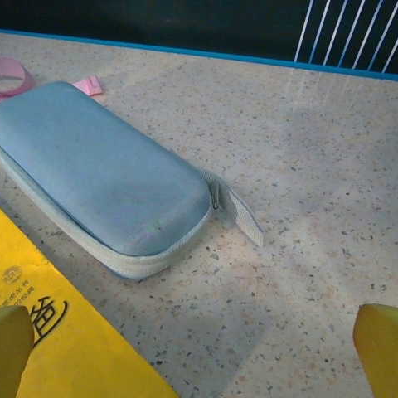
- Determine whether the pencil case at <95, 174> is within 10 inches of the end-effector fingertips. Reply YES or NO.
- YES
